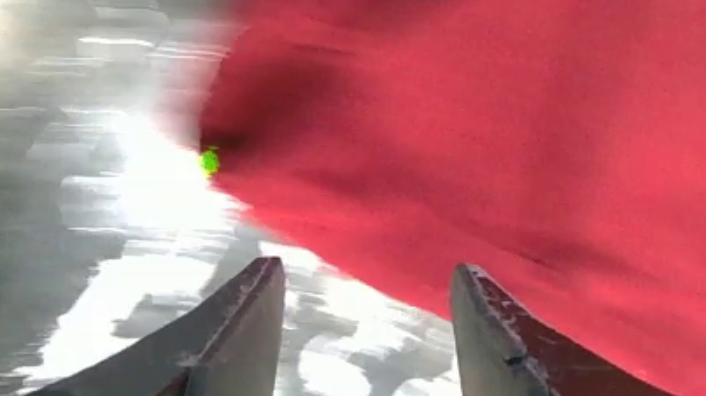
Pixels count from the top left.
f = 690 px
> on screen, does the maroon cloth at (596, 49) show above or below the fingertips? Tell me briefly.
In the camera image, the maroon cloth at (596, 49) is above the fingertips.
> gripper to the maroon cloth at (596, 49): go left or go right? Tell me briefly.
For the maroon cloth, it's right.
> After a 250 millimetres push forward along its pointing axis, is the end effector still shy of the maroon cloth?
Nope
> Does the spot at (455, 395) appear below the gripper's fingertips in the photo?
Yep.
